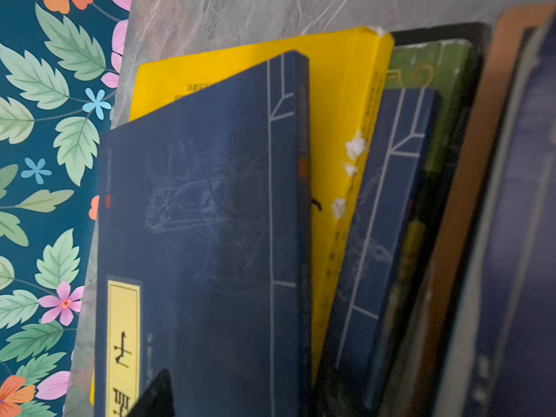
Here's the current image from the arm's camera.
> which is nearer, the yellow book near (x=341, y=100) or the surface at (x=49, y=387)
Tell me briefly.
It looks like the yellow book near (x=341, y=100) is nearer.
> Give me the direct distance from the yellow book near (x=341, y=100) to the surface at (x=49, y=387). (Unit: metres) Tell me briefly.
Looks like 0.496 m.
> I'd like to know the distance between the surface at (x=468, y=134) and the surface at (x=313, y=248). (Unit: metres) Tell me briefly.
Roughly 0.052 m.
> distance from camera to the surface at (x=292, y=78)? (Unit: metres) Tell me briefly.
It's about 0.085 m away.
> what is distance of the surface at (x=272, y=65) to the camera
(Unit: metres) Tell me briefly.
0.088 m.
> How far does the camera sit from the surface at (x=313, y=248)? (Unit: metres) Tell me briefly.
The surface at (x=313, y=248) sits about 0.096 m away.
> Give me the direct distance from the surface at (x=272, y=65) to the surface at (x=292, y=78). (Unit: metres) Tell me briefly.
About 0.008 m apart.
